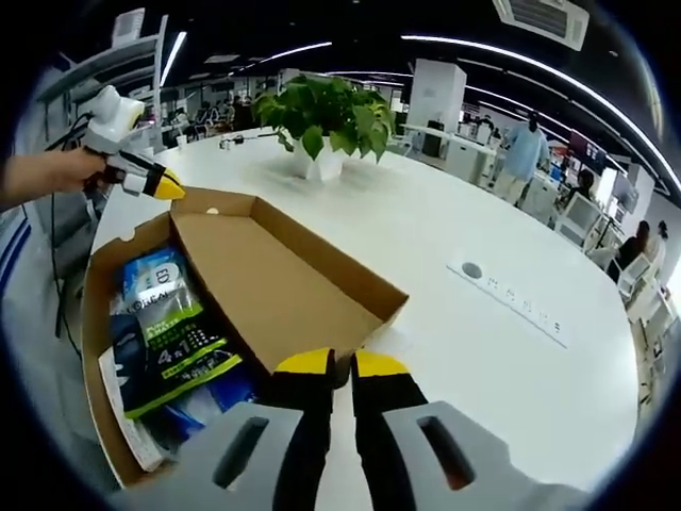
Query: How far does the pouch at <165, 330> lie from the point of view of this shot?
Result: 15.0 cm.
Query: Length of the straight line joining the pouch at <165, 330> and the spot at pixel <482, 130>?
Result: 551.4 cm.
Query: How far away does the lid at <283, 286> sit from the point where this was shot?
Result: 22.3 cm.
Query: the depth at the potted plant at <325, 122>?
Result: 45.1 cm.
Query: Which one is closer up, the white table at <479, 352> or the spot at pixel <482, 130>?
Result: The white table at <479, 352>.
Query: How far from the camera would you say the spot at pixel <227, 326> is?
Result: 15.6 cm.
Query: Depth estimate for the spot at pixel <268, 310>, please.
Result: 17.7 cm.
